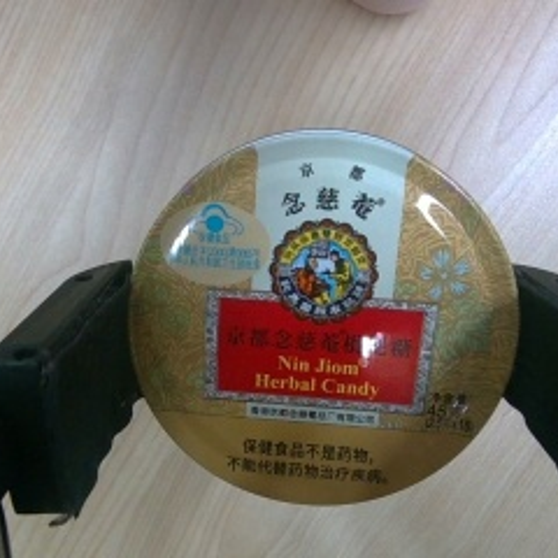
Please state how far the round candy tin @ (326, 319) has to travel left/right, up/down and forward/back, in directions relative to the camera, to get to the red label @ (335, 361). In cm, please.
right by 0.2, down by 0.7 and forward by 0.2
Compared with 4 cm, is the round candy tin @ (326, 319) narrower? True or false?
False
